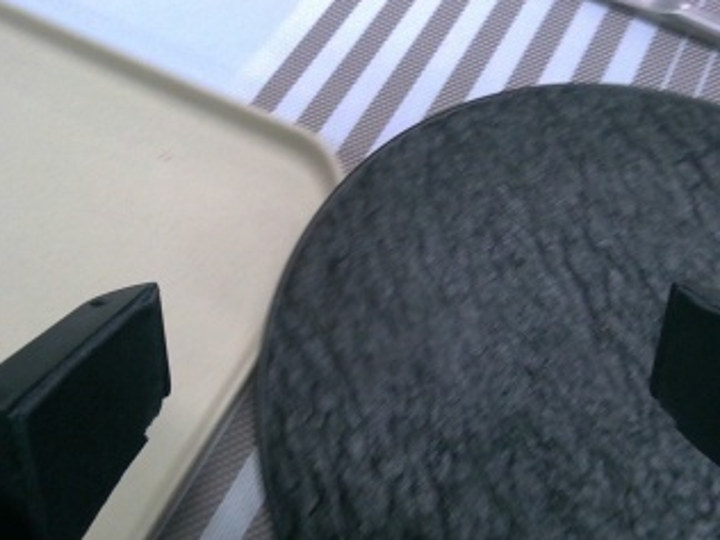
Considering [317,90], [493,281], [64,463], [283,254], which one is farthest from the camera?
[317,90]

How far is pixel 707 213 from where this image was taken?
16.3cm

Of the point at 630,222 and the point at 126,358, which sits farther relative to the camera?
the point at 630,222

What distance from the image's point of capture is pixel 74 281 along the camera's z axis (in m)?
0.18

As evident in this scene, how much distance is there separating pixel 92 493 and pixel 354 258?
0.10 meters

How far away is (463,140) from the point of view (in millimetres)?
174

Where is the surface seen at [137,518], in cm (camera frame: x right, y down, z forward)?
(-6.9, 7.7, 15.3)

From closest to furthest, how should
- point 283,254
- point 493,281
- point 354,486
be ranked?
point 354,486
point 493,281
point 283,254

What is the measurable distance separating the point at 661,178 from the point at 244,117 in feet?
0.51

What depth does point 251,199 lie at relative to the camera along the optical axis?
0.628 feet

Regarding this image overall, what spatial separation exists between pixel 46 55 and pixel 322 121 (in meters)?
0.14

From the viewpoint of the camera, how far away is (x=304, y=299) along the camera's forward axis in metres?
0.15

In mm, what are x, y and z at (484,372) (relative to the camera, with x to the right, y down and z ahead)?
(38, 31, 150)

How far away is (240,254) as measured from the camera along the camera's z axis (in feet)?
0.60

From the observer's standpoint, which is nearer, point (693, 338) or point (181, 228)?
point (693, 338)

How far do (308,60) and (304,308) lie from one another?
0.12 meters

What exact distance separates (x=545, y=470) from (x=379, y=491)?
0.155 feet

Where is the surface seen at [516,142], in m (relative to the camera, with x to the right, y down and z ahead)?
(0.055, -0.045, 0.174)

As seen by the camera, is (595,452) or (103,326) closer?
(103,326)

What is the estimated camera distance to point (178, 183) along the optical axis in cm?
19.7

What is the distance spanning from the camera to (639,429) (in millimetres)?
142

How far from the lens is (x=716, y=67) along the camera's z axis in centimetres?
20.3

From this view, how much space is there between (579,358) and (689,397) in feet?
0.22
